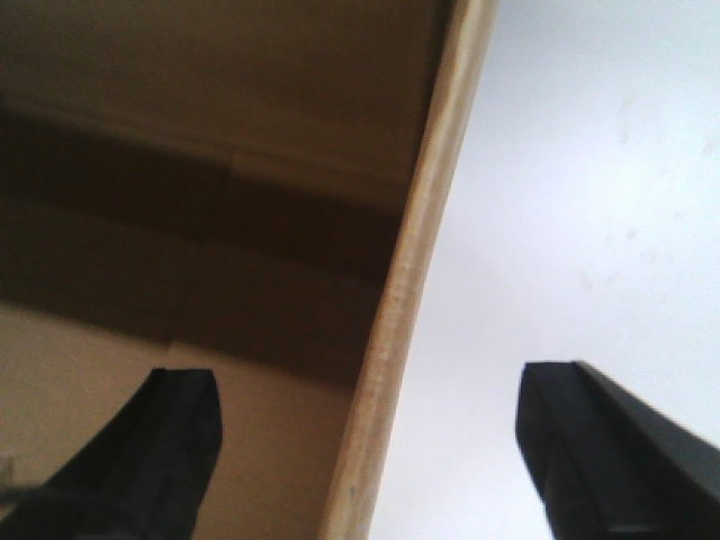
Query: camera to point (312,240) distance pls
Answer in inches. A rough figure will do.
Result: Its depth is about 16 in.
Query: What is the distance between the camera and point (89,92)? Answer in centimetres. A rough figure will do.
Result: 39 cm or so.
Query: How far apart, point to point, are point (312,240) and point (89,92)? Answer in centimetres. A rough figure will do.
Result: It comes to 19 cm.
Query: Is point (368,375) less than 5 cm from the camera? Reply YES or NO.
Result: NO
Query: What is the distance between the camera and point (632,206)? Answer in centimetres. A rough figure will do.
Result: 43 cm or so.
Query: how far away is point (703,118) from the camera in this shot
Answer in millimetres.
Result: Maybe 445 mm.
